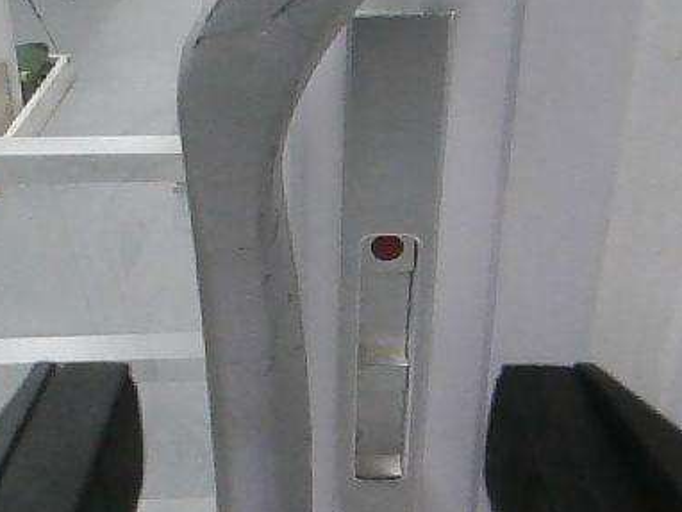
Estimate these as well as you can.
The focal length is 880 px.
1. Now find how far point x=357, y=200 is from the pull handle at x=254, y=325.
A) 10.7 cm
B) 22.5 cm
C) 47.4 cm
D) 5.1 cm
D
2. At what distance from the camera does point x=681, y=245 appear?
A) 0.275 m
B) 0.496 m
A
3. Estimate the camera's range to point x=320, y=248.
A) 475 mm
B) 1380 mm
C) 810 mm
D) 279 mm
D
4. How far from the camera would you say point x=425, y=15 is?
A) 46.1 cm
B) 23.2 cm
B
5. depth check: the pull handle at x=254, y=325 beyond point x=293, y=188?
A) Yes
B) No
B
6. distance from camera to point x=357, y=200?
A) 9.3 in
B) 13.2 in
A
